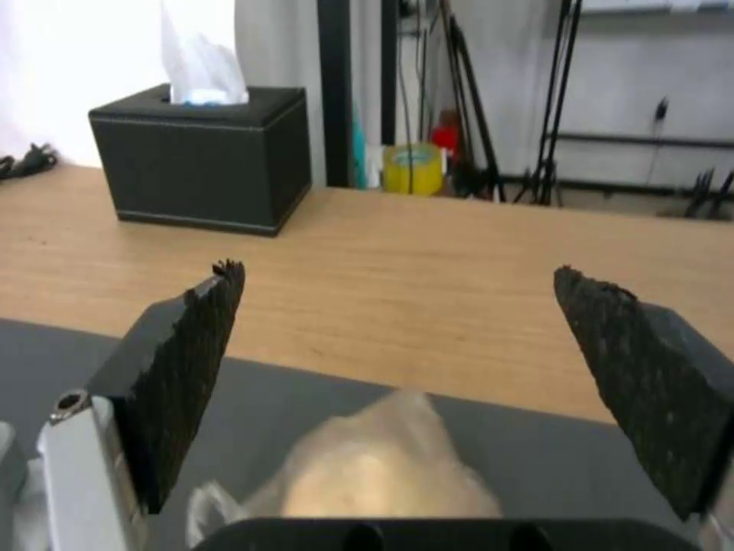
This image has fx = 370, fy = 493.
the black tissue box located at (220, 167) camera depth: 14.9 in
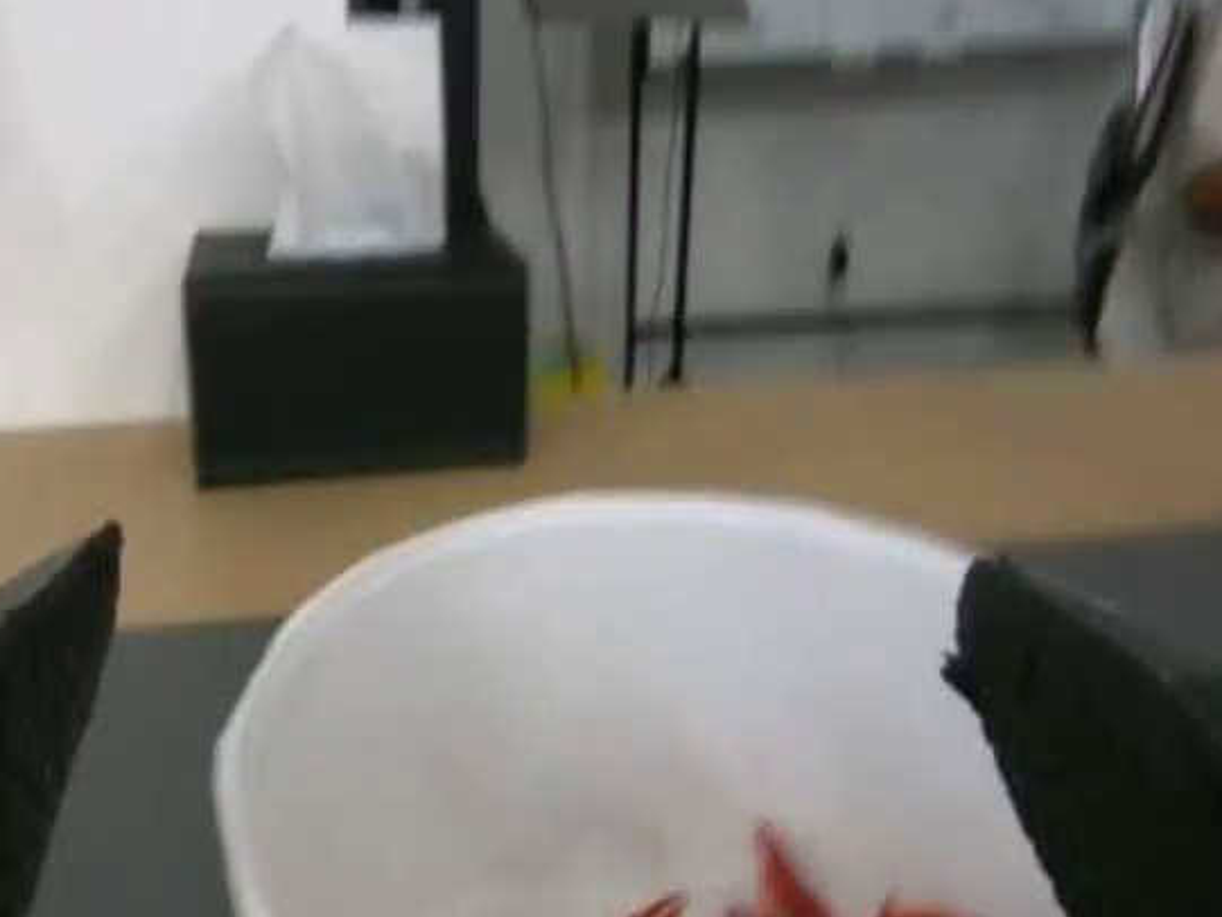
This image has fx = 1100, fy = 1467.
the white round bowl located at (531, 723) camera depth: 13.9 in
